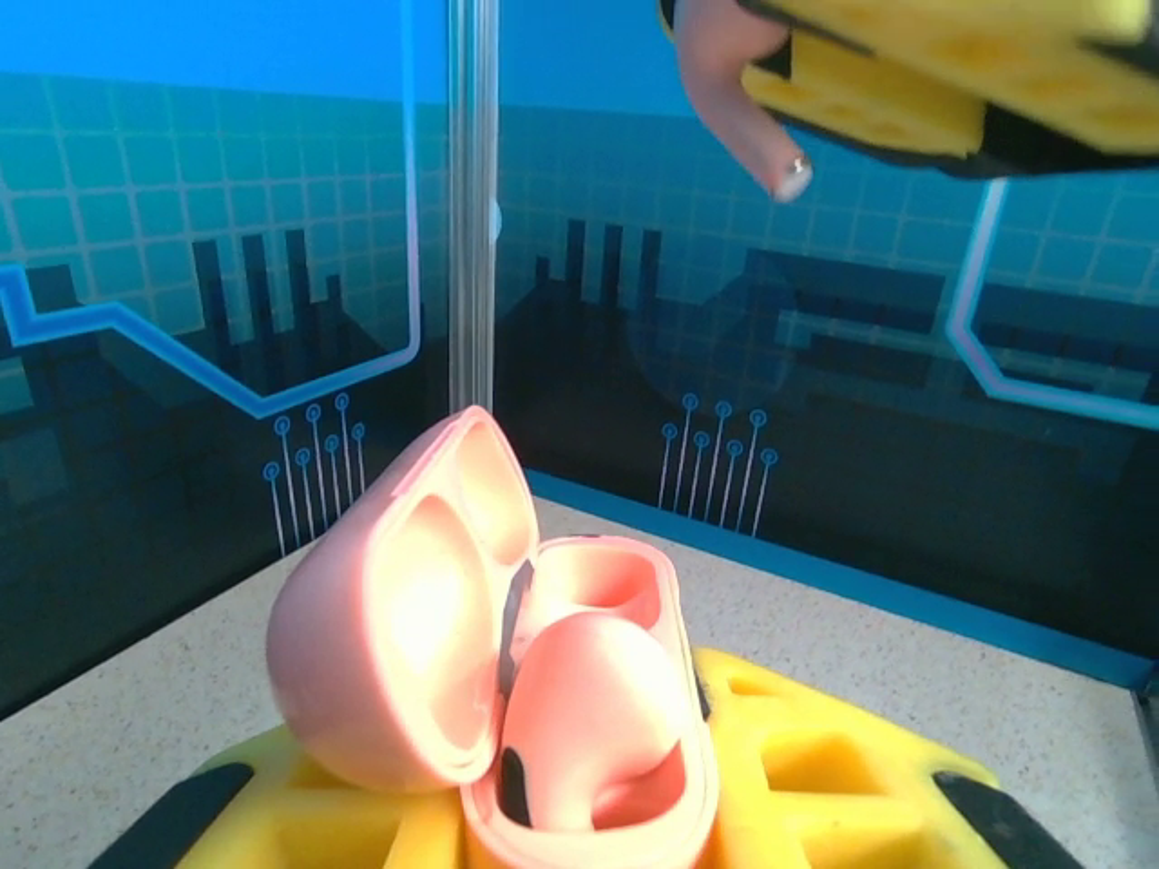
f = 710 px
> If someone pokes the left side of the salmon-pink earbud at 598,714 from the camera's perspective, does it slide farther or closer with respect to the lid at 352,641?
farther
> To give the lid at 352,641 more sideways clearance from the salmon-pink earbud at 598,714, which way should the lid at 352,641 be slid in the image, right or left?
left
